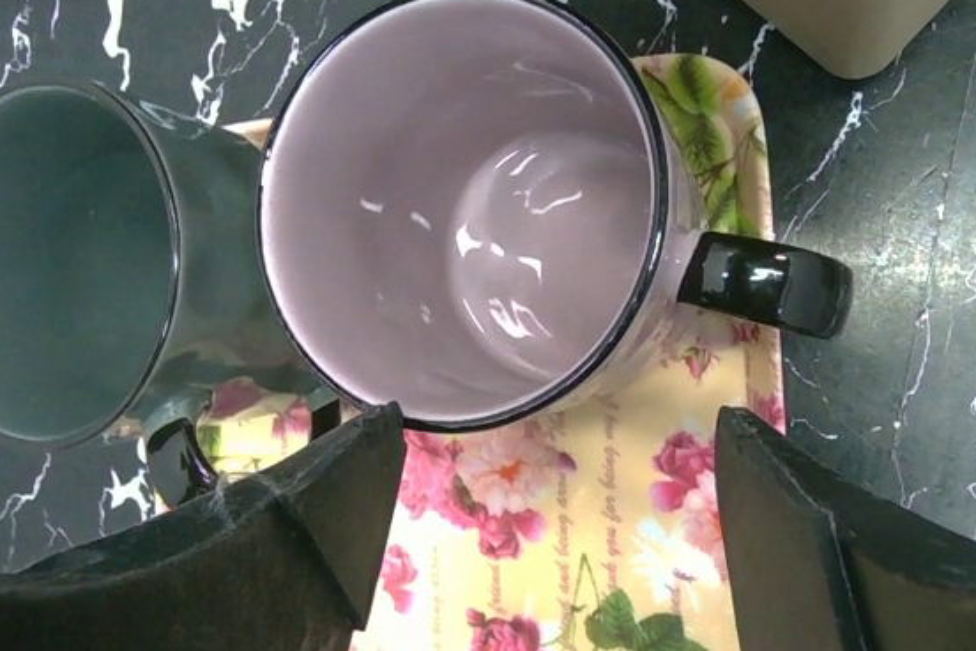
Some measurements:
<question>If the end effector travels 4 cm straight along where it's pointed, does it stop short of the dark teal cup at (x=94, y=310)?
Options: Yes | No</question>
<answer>Yes</answer>
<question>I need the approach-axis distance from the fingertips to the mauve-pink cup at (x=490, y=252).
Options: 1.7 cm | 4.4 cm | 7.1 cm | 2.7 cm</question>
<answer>7.1 cm</answer>
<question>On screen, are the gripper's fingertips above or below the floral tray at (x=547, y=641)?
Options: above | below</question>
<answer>above</answer>
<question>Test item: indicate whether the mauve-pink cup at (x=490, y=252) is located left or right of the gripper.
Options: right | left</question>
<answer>left</answer>
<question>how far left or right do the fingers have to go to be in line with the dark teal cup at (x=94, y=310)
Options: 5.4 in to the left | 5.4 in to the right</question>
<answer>5.4 in to the left</answer>
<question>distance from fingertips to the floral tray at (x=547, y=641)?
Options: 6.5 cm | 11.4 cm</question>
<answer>11.4 cm</answer>
